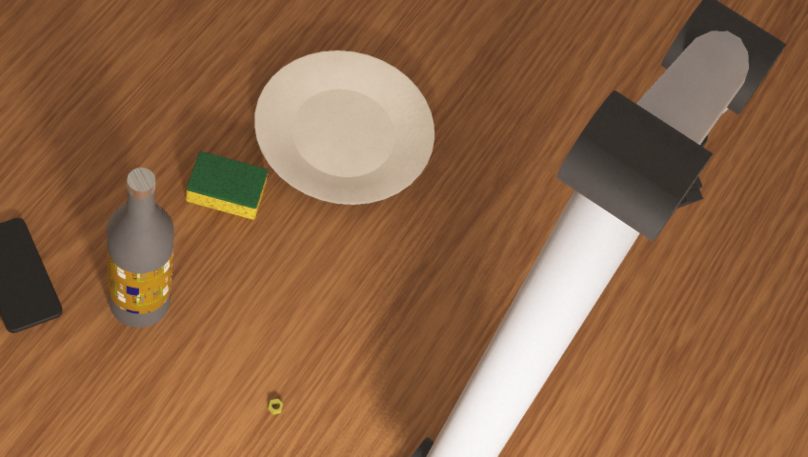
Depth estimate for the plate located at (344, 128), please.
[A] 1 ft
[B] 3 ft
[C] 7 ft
C
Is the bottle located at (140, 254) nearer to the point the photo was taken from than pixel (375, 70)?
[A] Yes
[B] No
A
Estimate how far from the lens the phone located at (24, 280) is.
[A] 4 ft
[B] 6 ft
B
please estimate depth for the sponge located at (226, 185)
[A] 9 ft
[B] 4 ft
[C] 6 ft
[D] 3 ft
C
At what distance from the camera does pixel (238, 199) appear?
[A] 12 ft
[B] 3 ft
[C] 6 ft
C
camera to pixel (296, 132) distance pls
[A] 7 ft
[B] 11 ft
A
